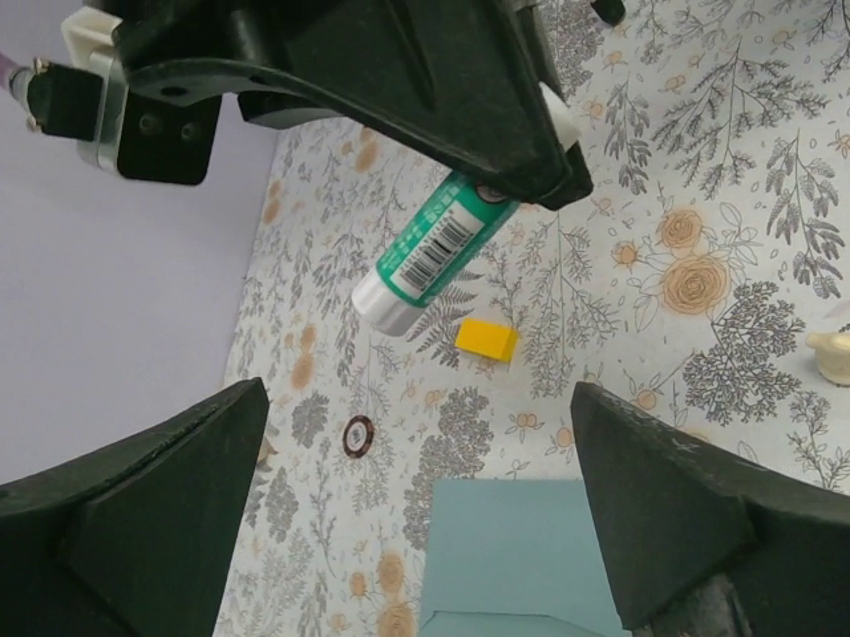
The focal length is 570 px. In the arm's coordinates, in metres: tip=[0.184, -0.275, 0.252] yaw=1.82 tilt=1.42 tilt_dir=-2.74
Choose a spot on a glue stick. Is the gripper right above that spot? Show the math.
Glue stick: at (466, 211)
Spot straight below the gripper: (727, 511)
Error right in the picture ≈ 0.029 m (measured parallel to the ground, though from here the point appears left of the landing spot)
Error up in the picture ≈ 0.037 m
Picture right, in the arm's axes = (cos(yaw), sin(yaw)) = (cos(1.82), sin(1.82)) = (-0.247, 0.969)
Picture up, in the arm's axes = (-sin(yaw), cos(yaw)) = (-0.969, -0.247)
Move = error right * picture right + error up * picture up = 0.029 * (-0.247, 0.969) + 0.037 * (-0.969, -0.247) = (-0.043, 0.019) m
New position = tip + move = (0.184, -0.275) + (-0.043, 0.019) = (0.141, -0.256) m
Distance to move = sqrt((-0.043)^2 + 0.019^2) = 0.047 m
Lined up (within 0.02 m)? 0.047 >= 0.02, so no
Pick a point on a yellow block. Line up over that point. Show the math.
Yellow block: at (486, 339)
Spot straight below the gripper: (727, 511)
Error right in the picture ≈ -0.139 m
Error up in the picture ≈ 0.143 m
Picture right, in the arm's axes = (cos(yaw), sin(yaw)) = (cos(1.82), sin(1.82)) = (-0.247, 0.969)
Picture up, in the arm's axes = (-sin(yaw), cos(yaw)) = (-0.969, -0.247)
Move = error right * picture right + error up * picture up = -0.139 * (-0.247, 0.969) + 0.143 * (-0.969, -0.247) = (-0.104, -0.170) m
New position = tip + move = (0.184, -0.275) + (-0.104, -0.170) = (0.080, -0.445) m
Distance to move = sqrt((-0.104)^2 + (-0.170)^2) = 0.199 m
Lined up to begin with (within 0.02 m)? 0.199 >= 0.02, so no
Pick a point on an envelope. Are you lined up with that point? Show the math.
Envelope: at (514, 577)
Spot straight below the gripper: (727, 511)
Error right in the picture ≈ -0.140 m
Error up in the picture ≈ -0.026 m
Picture right, in the arm's axes = (cos(yaw), sin(yaw)) = (cos(1.82), sin(1.82)) = (-0.247, 0.969)
Picture up, in the arm's axes = (-sin(yaw), cos(yaw)) = (-0.969, -0.247)
Move = error right * picture right + error up * picture up = -0.140 * (-0.247, 0.969) + (-0.026) * (-0.969, -0.247) = (0.060, -0.129) m
New position = tip + move = (0.184, -0.275) + (0.060, -0.129) = (0.244, -0.404) m
Distance to move = sqrt(0.060^2 + (-0.129)^2) = 0.142 m
Lined up (within 0.02 m)? 0.142 >= 0.02, so no
